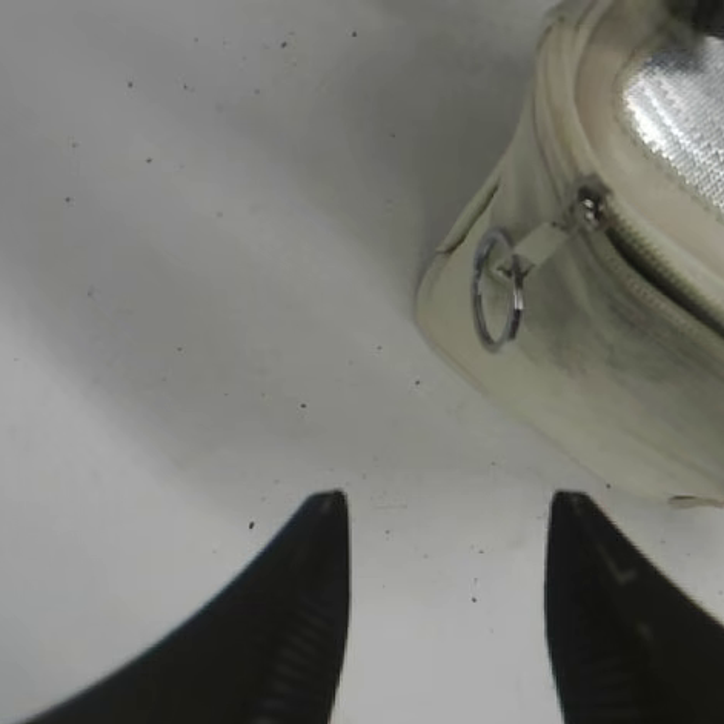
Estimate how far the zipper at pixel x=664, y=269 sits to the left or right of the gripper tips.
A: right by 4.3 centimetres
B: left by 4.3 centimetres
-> A
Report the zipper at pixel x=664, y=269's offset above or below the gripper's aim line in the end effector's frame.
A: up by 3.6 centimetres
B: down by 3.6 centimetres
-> A
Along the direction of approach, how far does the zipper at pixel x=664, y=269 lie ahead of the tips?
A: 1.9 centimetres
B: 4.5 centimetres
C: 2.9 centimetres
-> B
